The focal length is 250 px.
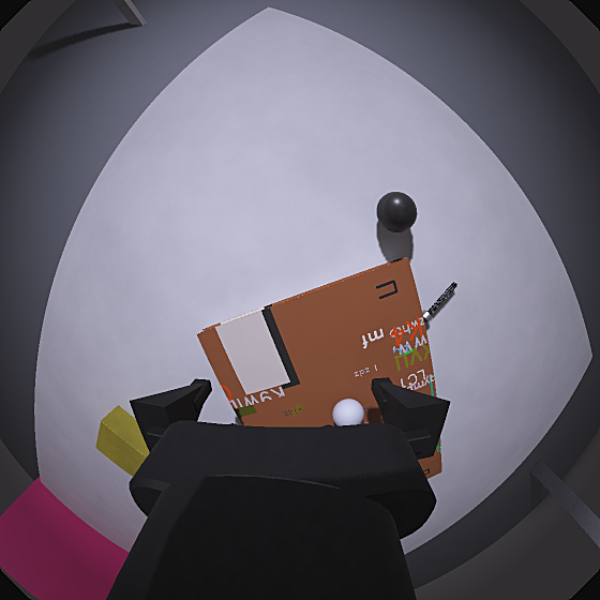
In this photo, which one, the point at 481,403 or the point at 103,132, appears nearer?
the point at 481,403

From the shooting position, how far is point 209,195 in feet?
0.53

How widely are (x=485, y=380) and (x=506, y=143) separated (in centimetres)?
150.0

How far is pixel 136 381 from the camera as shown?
18.4 centimetres

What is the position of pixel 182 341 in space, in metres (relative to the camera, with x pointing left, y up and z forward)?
(0.090, -0.032, 0.177)

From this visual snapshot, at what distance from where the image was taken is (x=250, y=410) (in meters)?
0.17

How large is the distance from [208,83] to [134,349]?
0.23 metres

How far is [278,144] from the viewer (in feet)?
0.51

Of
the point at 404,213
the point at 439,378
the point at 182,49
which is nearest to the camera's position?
the point at 404,213

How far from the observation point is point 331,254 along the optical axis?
168 millimetres

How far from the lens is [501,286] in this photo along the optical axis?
0.564 ft

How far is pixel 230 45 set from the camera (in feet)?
0.44

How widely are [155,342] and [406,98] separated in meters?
0.29

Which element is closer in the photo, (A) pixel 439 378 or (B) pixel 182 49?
(A) pixel 439 378

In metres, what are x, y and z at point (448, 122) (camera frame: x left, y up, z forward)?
(-0.126, 0.151, 0.149)

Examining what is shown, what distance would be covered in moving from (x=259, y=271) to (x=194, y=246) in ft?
0.17

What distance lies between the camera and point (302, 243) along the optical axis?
0.547 feet

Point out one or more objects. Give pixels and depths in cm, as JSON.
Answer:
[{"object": "bulb", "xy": [348, 413], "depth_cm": 15.2}, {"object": "book", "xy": [325, 351], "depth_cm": 16.5}, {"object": "ball", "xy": [396, 211], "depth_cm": 13.8}, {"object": "bolt", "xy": [438, 302], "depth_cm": 16.7}]
